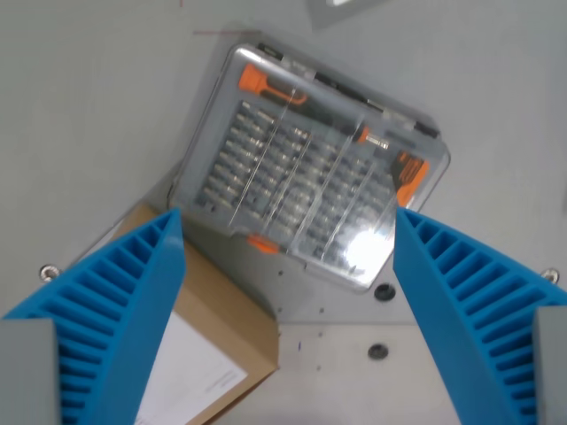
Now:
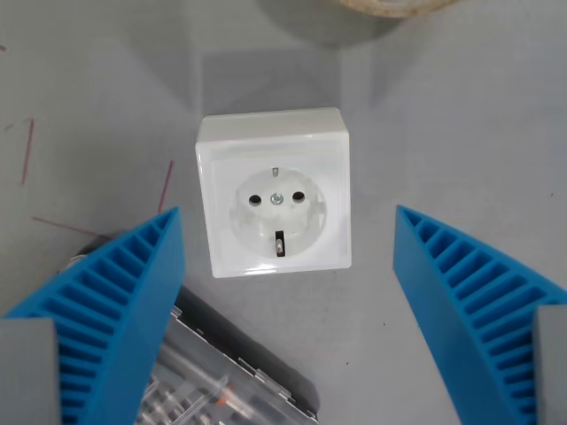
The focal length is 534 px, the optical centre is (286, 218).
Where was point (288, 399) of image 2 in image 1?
[414, 127]
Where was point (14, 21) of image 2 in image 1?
out of view
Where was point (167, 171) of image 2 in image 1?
out of view
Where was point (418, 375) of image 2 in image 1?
[516, 85]
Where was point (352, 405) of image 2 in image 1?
[467, 128]
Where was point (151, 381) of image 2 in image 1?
[307, 135]
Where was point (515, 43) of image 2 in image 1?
out of view
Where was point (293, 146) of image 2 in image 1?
out of view
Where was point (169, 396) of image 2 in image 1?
[324, 145]
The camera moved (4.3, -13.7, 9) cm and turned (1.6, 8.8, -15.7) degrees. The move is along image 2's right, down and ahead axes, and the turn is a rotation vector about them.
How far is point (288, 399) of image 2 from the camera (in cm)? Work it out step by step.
Same point in image 1: (414, 127)
Lens distortion: small
With the camera's turn undone = (414, 127) rotated by (-1.6, -8.8, 15.7) degrees = (347, 170)
Disparity in y = 170 - 399 = -229 px
Pixels from centre = 170 - 218 = -48 px
Depth = (focal length * move down - pixels from centre * move ahead) / disparity = (534 * (-13.7) - (-48) * 9) / (-229) = (-7315.8 - (-432)) / (-229) = -6883.8 / (-229) = 30.1 cm
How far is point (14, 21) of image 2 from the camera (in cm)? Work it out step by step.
Same point in image 1: out of view, so can't triangulate
Depth ~ 23.2 cm
